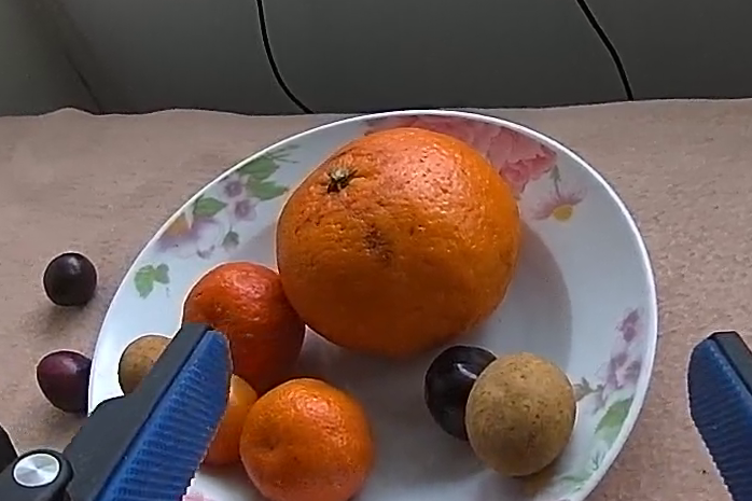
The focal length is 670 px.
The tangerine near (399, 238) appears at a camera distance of 17.0 cm.
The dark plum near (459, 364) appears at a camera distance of 17.2 cm.
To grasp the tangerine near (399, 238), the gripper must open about 7.0 cm.
